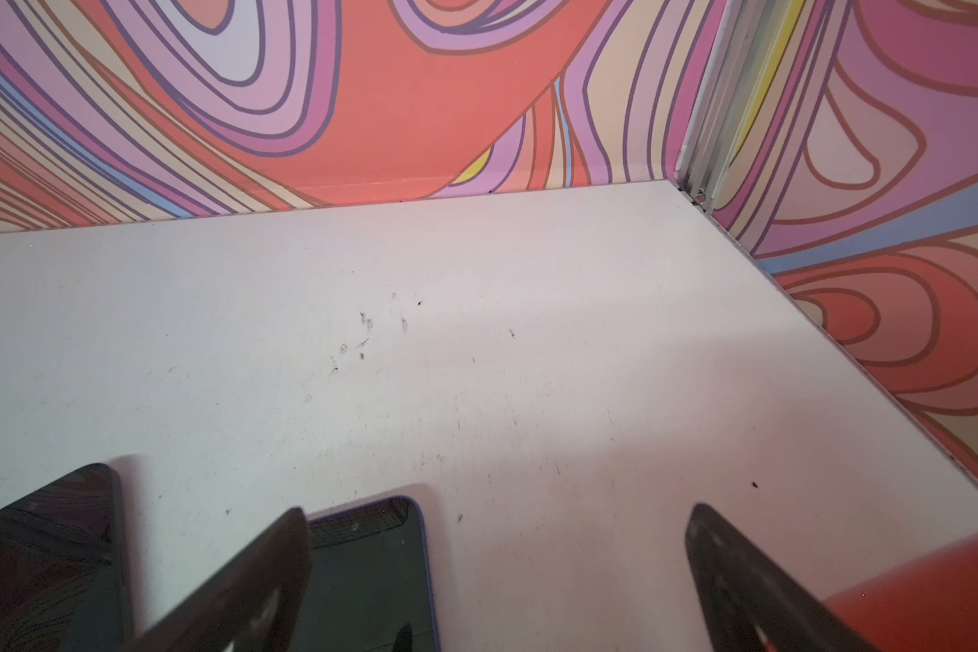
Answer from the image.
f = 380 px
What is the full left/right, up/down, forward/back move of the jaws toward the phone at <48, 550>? 19.4cm left, 7.1cm down, 3.9cm forward
